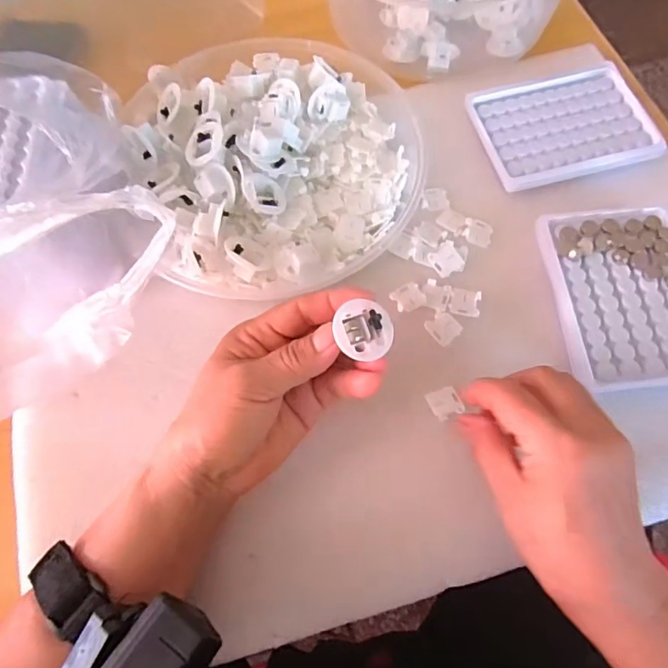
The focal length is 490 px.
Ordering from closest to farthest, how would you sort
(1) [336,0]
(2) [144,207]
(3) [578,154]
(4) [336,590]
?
(2) [144,207] → (4) [336,590] → (3) [578,154] → (1) [336,0]

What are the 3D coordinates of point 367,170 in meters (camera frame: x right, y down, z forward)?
(0.025, -0.121, 0.361)

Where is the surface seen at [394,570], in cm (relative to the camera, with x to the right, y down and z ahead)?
(3.7, 14.4, 29.5)

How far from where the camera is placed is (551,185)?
0.368 m

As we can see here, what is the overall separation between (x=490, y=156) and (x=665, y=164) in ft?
0.443

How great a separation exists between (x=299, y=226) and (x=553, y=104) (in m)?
0.239

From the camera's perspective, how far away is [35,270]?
284 millimetres

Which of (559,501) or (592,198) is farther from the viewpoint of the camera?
(592,198)

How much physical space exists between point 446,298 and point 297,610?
8.64 inches

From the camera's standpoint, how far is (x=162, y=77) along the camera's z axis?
0.411 meters

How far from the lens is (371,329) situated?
0.257 metres

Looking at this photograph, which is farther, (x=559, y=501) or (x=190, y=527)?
(x=190, y=527)

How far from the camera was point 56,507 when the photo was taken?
0.306 metres

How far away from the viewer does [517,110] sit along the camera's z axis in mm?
394

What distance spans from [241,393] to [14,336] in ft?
0.516

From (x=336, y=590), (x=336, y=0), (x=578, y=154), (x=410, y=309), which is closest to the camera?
(x=336, y=590)

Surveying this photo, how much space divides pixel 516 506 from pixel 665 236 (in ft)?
0.745

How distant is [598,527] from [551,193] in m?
0.251

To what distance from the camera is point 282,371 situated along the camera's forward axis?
0.252 meters

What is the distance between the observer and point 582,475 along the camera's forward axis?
8.56 inches

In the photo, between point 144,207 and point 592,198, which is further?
point 592,198

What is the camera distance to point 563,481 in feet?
0.723

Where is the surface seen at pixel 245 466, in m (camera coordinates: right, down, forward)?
(-0.048, 0.072, 0.267)
